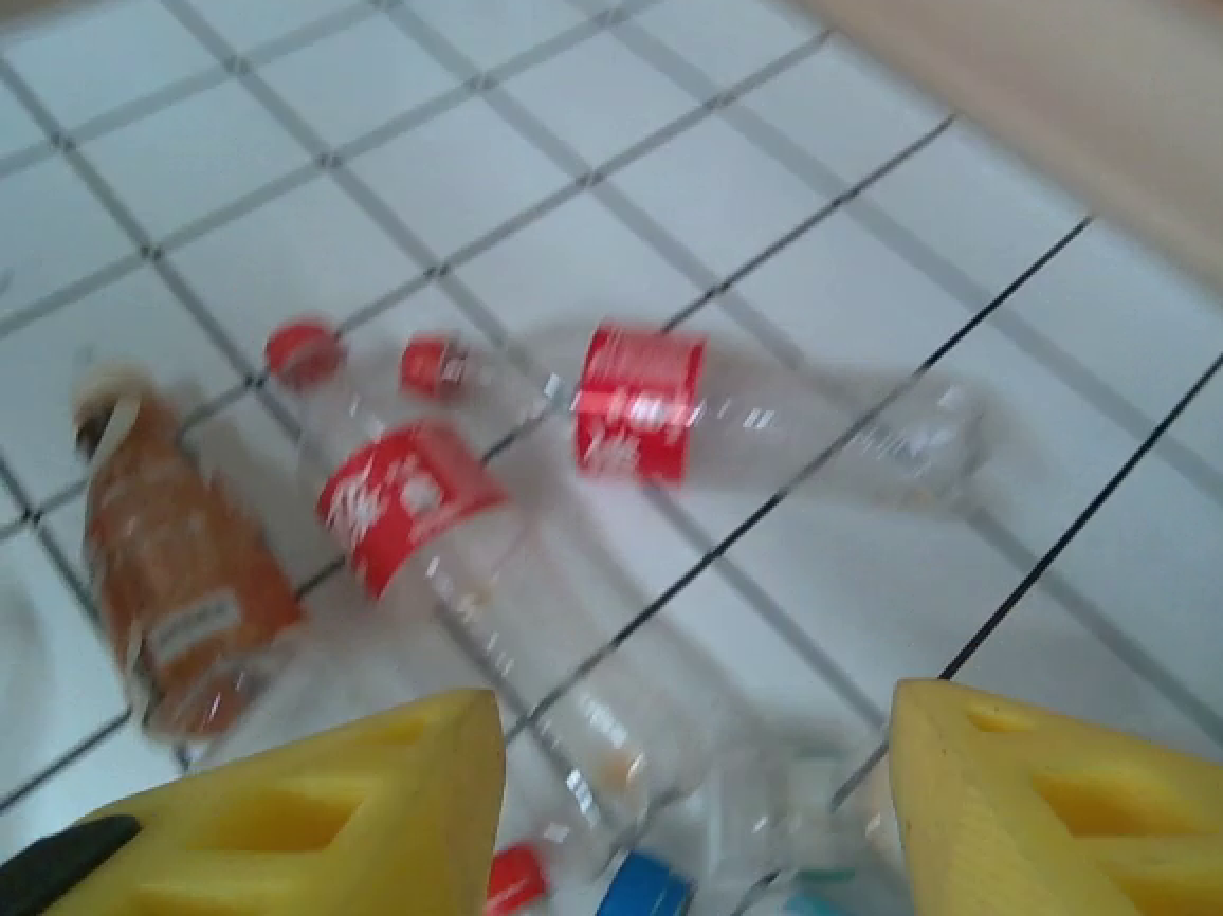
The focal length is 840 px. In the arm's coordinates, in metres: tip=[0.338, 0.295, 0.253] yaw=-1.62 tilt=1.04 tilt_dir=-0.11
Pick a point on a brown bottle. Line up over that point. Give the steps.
Brown bottle: pixel (180, 559)
Spot straight below the gripper: (631, 878)
Gap right in the image ≈ -0.153 m
Gap up in the image ≈ 0.093 m
Image right, in the arm's axes = (cos(yaw), sin(yaw)) = (cos(-1.62), sin(-1.62)) = (-0.049, -0.999)
Image up, in the arm's axes = (-sin(yaw), cos(yaw)) = (0.999, -0.049)
Move = gap right * image right + gap up * image up = -0.153 * (-0.049, -0.999) + 0.093 * (0.999, -0.049) = (0.100, 0.148) m
Target = tip + move = (0.338, 0.295) + (0.100, 0.148) = (0.438, 0.443) m
Length of the move = sqrt(0.100^2 + 0.148^2) = 0.179 m
Lined up before moving (within 0.02 m)? 0.179 >= 0.02, so no
